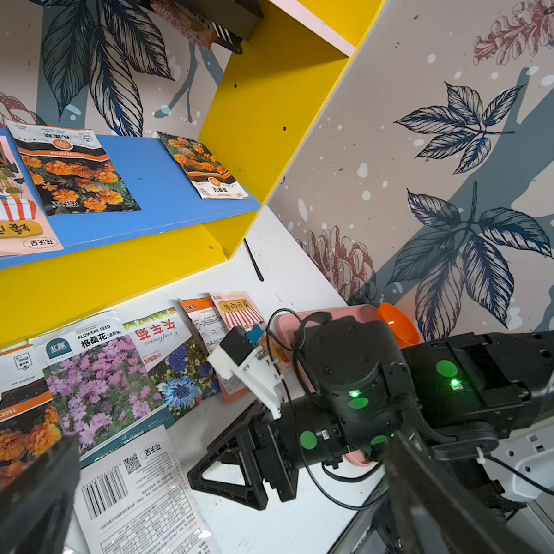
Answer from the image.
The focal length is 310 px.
<question>Which direction, left or right, aligns the end effector with the blue board at pixel (x=165, y=195)?</question>
<answer>Left</answer>
<question>Sideways move to line up with the black bar code at pixel (x=104, y=491), please.</question>
<answer>5.1 inches to the left</answer>
<question>Using the camera on my hand, how far up or down is the black bar code at pixel (x=104, y=491) from where I point?</question>
<answer>9.6 inches down</answer>
